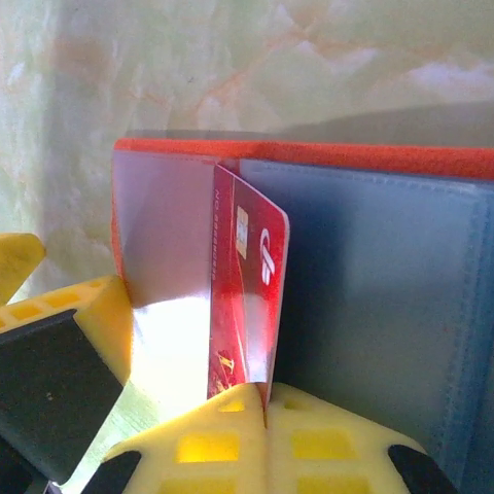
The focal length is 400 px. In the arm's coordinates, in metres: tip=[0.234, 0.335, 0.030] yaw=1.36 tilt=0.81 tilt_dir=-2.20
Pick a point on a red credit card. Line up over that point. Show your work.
Red credit card: at (249, 298)
Going straight down, the gripper lands at: (290, 389)
Offset right in the picture ≈ -0.008 m
Offset up in the picture ≈ 0.023 m
Picture right, in the arm's axes = (cos(yaw), sin(yaw)) = (cos(1.36), sin(1.36)) = (0.209, 0.978)
Picture up, in the arm's axes = (-sin(yaw), cos(yaw)) = (-0.978, 0.209)
Move = offset right · picture right + offset up · picture up = -0.008 · (0.209, 0.978) + 0.023 · (-0.978, 0.209) = (-0.024, -0.003) m
Goal = tip + move = (0.234, 0.335) + (-0.024, -0.003) = (0.210, 0.332) m
Distance to move = √((-0.024)² + (-0.003)²) = 0.024 m
Lined up before moving (within 0.02 m)? 0.024 ≥ 0.02, so no
